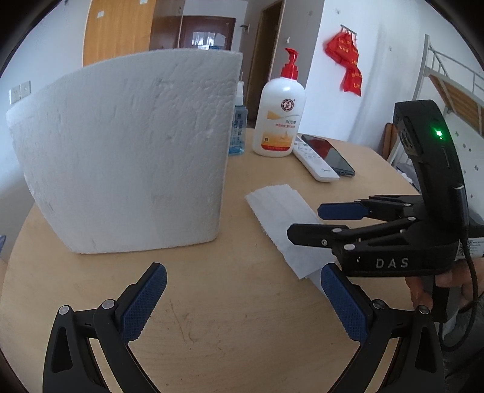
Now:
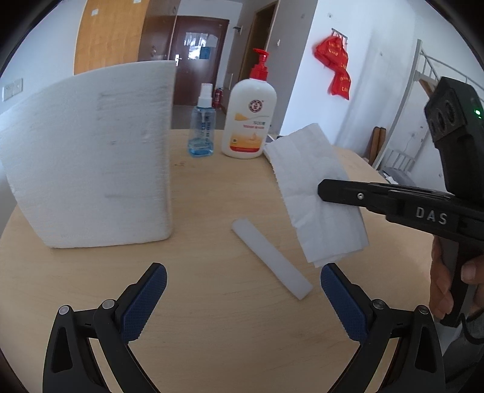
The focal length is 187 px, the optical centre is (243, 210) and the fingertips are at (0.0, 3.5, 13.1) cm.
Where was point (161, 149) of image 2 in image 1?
[223, 146]
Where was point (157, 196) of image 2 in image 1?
[212, 197]
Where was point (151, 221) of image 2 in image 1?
[199, 223]
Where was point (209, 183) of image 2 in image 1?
[246, 182]
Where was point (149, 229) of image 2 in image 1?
[195, 231]
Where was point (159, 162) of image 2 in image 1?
[220, 161]
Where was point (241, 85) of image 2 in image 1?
[271, 84]
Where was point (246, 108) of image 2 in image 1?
[279, 106]
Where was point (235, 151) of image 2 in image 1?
[266, 150]
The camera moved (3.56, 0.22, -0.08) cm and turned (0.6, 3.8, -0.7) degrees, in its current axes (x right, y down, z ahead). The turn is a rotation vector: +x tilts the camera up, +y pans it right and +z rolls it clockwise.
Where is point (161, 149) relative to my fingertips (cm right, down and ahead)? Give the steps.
Match in image 1: (223, 146)
Lens distortion: too large to triangulate
Depth by eye ≈ 11.2 cm
Right of the camera ≈ -5.5 cm
Down from the camera ≈ -4.1 cm
Offset = (right, down, depth) - fingertips = (-5.5, -4.1, 11.2) - (0.0, 3.5, 13.1) = (-5.5, -7.6, -1.9) cm
Would the fingertips close on that exact spot? no
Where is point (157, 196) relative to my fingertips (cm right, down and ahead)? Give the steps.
Match in image 1: (212, 197)
Lens distortion: too large to triangulate
Depth by eye ≈ 13.6 cm
Right of the camera ≈ -6.8 cm
Down from the camera ≈ -1.1 cm
Offset = (right, down, depth) - fingertips = (-6.8, -1.1, 13.6) - (0.0, 3.5, 13.1) = (-6.8, -4.6, 0.5) cm
Would the fingertips close on that exact spot? no
